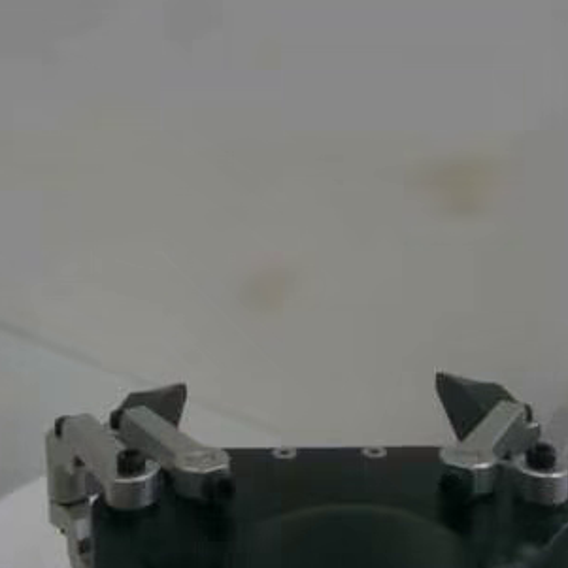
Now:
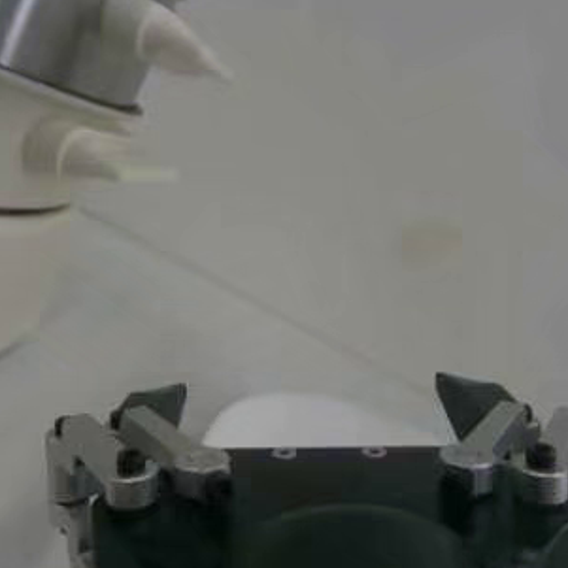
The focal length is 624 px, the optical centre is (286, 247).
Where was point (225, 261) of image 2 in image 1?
[74, 332]
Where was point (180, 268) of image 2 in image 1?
[25, 346]
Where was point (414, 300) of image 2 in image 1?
[263, 347]
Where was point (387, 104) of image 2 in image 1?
[213, 163]
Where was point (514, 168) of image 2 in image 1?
[339, 211]
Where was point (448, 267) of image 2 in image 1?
[291, 310]
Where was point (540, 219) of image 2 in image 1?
[370, 255]
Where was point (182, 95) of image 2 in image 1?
[13, 175]
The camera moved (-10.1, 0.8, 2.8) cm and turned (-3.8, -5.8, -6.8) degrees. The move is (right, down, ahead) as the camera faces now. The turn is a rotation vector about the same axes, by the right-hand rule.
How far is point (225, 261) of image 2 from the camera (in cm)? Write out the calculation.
In image 1: (74, 332)
Lens distortion: small
With the camera's turn undone = (74, 332) rotated by (3.8, 5.8, 6.8) degrees = (137, 267)
Parallax in x = 137 - 225 = -88 px
Pixels from centre = 137 - 286 = -149 px
Depth = (focal length * move right - pixels from centre * move ahead) / parallax = (624 * (-10.1) - (-149) * 2.8) / (-88) = (-6302.4 - (-417.2)) / (-88) = -5885.2 / (-88) = 66.9 cm
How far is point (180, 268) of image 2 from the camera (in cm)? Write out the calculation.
In image 1: (25, 346)
Lens distortion: small
With the camera's turn undone = (25, 346) rotated by (3.8, 5.8, 6.8) degrees = (91, 275)
Parallax in x = 91 - 180 = -89 px
Pixels from centre = 91 - 286 = -195 px
Depth = (focal length * move right - pixels from centre * move ahead) / parallax = (624 * (-10.1) - (-195) * 2.8) / (-89) = (-6302.4 - (-546)) / (-89) = -5756.4 / (-89) = 64.7 cm
